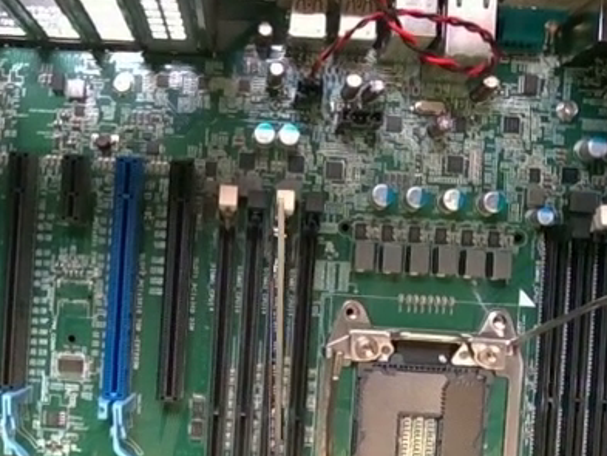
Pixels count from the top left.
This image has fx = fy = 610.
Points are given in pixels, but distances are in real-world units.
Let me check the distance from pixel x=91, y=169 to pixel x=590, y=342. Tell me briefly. Just about 20.3 centimetres.
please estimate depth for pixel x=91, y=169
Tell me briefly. It's about 22.9 centimetres away.
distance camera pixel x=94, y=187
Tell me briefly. 22.9 centimetres or so.
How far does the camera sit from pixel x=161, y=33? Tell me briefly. 21.8 centimetres or so.
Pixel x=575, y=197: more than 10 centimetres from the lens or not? Yes
